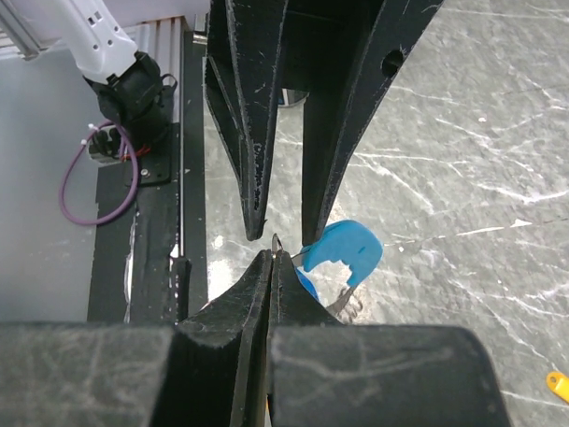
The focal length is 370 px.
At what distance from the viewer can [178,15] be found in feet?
2.440

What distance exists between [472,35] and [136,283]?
689 millimetres

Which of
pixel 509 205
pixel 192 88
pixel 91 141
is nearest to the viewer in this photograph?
pixel 509 205

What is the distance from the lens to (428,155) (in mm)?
539

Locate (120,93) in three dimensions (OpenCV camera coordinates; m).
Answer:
(-0.209, -0.153, 0.468)

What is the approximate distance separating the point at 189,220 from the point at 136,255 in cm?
8.4

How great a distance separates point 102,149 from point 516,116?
2.132 feet

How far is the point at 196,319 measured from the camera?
3.24 inches

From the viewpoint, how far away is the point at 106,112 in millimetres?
505

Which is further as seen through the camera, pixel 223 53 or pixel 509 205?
pixel 509 205

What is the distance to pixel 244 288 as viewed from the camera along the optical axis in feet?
0.337

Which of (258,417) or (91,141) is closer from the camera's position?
(258,417)

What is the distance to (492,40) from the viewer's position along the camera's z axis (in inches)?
25.13

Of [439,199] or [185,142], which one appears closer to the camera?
[439,199]

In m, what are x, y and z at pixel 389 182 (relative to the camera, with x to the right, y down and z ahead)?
(0.149, -0.044, 0.523)

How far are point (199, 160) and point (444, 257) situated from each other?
38.0 centimetres

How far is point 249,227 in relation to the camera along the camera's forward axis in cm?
15.4

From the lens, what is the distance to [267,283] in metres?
0.109

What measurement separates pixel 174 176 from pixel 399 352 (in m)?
0.562

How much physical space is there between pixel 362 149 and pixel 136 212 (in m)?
0.346

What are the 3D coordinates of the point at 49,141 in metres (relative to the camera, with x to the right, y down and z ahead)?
(-0.394, -0.121, 0.612)

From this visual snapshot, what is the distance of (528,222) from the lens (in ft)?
1.568

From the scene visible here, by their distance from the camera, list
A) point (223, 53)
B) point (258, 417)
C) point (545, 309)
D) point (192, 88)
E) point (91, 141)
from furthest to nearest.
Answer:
point (192, 88) → point (91, 141) → point (545, 309) → point (223, 53) → point (258, 417)
